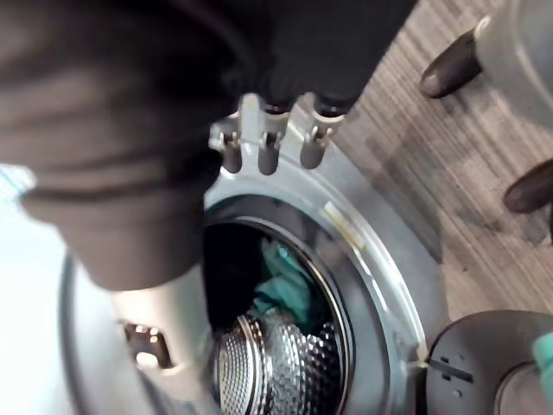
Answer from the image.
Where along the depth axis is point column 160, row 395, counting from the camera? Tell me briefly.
It's 204 mm away.
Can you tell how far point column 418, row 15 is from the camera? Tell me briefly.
Somewhere near 445 mm.
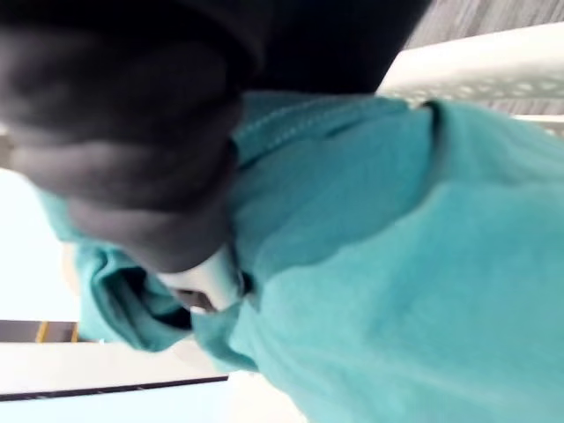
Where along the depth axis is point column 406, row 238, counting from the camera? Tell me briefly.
It's 77 mm away.
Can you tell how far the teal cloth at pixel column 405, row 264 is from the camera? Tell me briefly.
Somewhere near 76 mm.
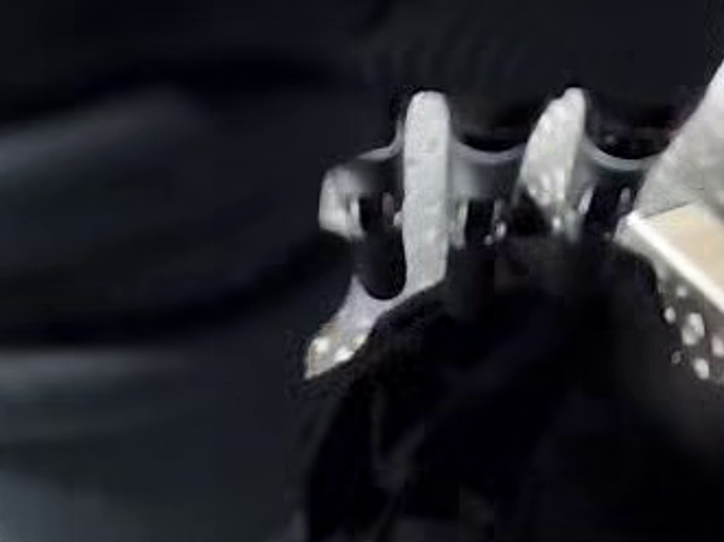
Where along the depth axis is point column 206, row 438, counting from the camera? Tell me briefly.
It's 72 mm away.
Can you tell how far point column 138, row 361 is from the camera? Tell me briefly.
Somewhere near 63 mm.
